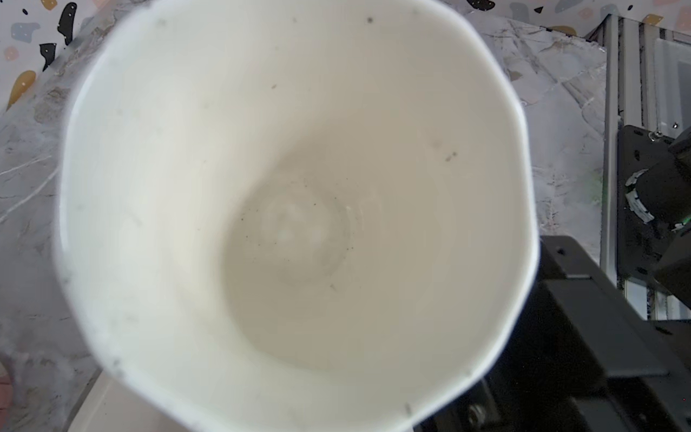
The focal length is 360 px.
Operator: depth from camera for the surface at (594, 90)
[inches] Digits only.
Robot: 21.5
Operator: How much depth separates the surface at (412, 3) from the surface at (614, 224), in inches? Digits only.
Robot: 15.4
Operator: Out of the surface at (584, 307) and the surface at (636, 193), which is closer in?
Robot: surface at (584, 307)
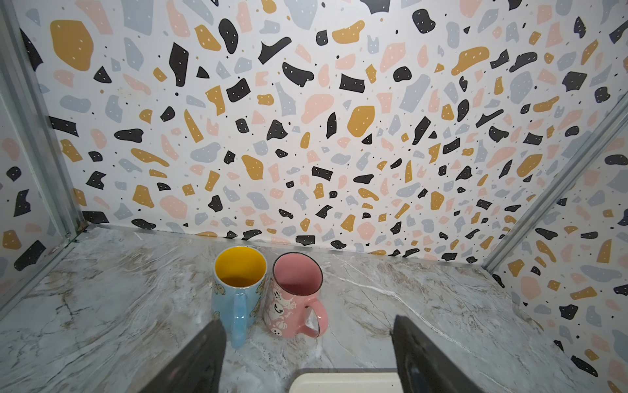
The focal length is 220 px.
Operator: depth from camera for the surface at (527, 23)
[inches] Digits only.
Robot: 16.8
Operator: How much depth separates the surface at (99, 111) from the surface at (563, 90), in inches? Digits only.
Robot: 4.2
Operator: Out of the surface at (265, 331) and the surface at (417, 203), which is closer in?
Robot: surface at (265, 331)
